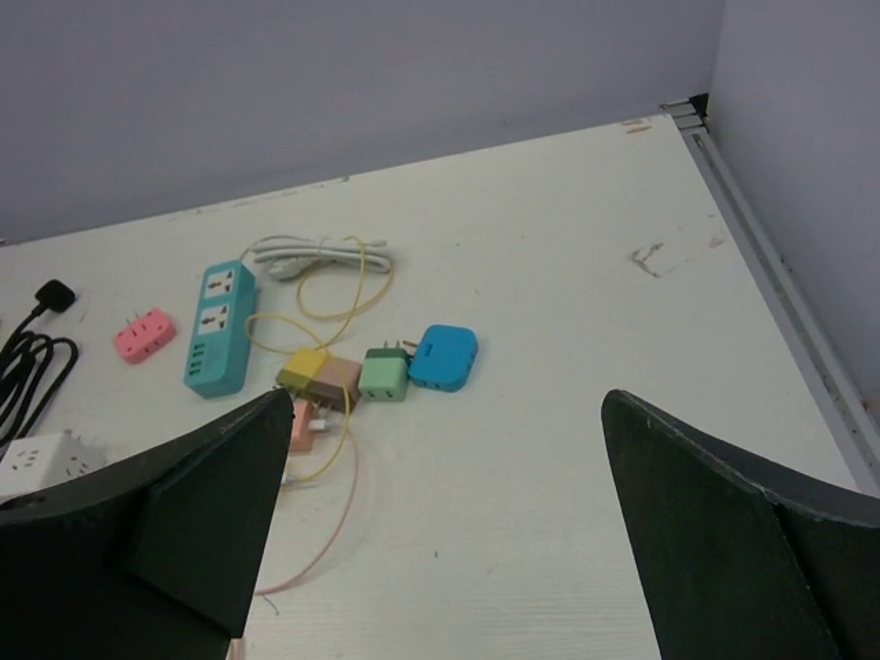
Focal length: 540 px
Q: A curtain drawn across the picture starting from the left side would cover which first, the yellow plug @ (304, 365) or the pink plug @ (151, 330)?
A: the pink plug
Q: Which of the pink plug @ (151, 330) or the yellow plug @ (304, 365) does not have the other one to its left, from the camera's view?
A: the pink plug
